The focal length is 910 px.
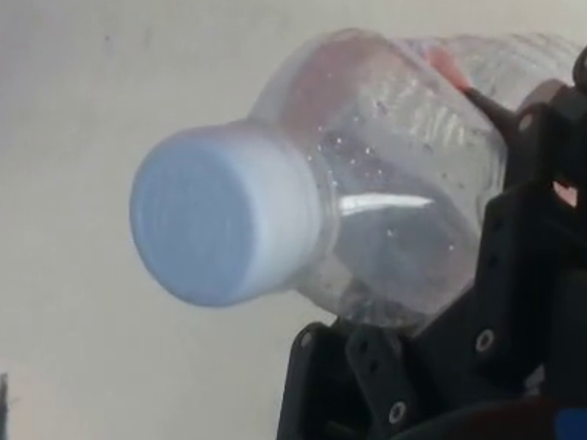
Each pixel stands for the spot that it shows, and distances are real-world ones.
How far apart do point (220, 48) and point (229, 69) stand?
0.51 inches

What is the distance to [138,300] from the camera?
513 millimetres

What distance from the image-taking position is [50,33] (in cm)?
38.4

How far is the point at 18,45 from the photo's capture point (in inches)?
15.05

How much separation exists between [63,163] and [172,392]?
0.207 meters

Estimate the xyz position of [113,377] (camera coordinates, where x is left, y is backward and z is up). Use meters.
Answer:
(0.108, -0.548, -0.095)

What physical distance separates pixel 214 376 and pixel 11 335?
14.6 cm

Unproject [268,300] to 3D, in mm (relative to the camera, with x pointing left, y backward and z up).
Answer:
(15, -561, -49)

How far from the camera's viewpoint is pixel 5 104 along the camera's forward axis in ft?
1.304

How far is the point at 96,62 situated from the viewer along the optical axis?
40.2 centimetres

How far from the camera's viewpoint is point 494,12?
0.478m

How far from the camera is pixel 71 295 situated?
489 millimetres

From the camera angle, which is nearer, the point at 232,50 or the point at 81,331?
the point at 232,50

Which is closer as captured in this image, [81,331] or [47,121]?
[47,121]

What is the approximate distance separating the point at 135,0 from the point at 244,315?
23.0 cm

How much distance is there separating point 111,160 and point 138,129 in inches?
0.81

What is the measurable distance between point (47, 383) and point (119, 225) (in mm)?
120

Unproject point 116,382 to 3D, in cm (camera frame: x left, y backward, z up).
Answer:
(10.7, -55.3, -9.8)

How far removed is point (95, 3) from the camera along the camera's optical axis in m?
0.383

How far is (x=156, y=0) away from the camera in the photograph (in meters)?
0.394

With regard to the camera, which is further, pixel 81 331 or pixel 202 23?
pixel 81 331
